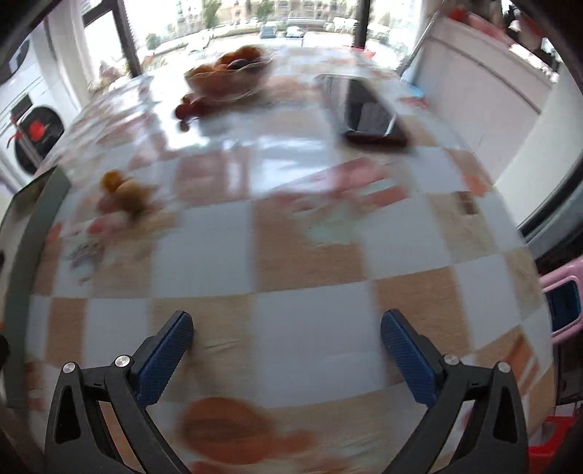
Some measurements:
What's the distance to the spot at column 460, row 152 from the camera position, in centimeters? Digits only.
18.1

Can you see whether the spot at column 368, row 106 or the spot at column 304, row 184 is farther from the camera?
spot at column 368, row 106

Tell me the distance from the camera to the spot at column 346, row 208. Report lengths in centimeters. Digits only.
14.5

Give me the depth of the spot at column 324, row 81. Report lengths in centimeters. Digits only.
23.5

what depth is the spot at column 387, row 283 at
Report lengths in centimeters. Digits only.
12.1

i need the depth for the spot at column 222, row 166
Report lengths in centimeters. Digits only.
16.7

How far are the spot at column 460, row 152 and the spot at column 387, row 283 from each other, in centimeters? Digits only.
20.1

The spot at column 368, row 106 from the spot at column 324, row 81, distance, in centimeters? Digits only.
8.2

